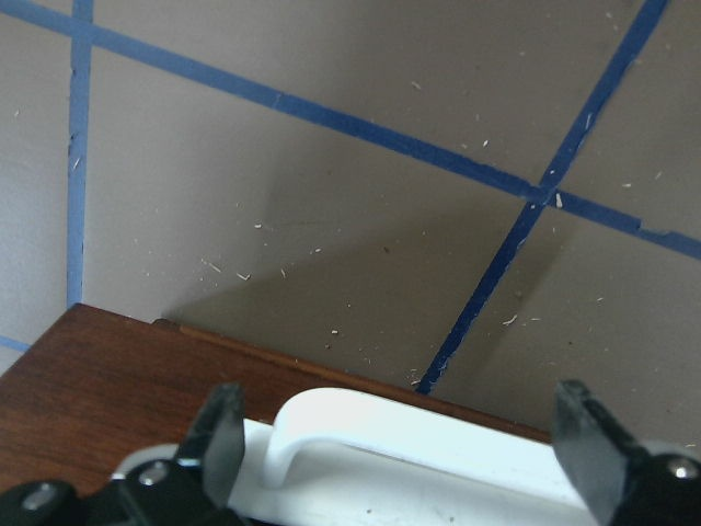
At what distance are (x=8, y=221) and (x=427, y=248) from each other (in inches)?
9.86

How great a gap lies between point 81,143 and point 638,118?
0.280m

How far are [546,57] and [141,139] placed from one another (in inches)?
8.00

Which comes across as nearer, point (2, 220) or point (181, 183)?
point (181, 183)

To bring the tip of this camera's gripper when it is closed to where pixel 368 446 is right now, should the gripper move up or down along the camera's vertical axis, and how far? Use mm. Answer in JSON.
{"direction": "down", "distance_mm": 23}

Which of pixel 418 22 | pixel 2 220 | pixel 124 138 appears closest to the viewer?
pixel 418 22

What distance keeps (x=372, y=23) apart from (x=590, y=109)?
107 mm

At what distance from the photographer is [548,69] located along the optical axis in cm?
22.9

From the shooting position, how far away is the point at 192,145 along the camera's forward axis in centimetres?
26.7

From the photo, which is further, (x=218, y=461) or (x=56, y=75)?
(x=56, y=75)

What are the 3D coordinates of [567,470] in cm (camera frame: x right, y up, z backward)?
(5.3, -5.3, -13.1)

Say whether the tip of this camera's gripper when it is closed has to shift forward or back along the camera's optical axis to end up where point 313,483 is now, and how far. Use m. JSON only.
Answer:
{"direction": "forward", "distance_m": 0.022}

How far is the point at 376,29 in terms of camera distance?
0.748ft

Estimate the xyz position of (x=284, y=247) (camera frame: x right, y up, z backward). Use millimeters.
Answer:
(-43, 8, -294)

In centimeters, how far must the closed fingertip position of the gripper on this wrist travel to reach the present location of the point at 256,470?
5.7

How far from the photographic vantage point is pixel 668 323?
11.54 inches

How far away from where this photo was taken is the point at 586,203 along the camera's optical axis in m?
0.260

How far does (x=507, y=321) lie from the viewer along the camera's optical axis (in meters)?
0.305

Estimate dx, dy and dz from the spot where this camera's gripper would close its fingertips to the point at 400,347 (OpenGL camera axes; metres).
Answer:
(0.015, -0.016, -0.166)

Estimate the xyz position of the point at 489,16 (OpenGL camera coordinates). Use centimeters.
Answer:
(5.6, 10.5, -22.0)

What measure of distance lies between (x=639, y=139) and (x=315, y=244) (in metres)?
0.171

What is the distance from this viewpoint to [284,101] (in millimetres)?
250

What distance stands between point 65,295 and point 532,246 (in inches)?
11.52

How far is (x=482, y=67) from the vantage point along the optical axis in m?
0.231

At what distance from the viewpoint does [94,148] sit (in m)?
0.274

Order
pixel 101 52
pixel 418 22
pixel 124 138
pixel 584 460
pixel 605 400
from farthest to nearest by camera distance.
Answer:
pixel 605 400, pixel 124 138, pixel 101 52, pixel 418 22, pixel 584 460

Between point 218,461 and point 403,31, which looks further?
point 403,31
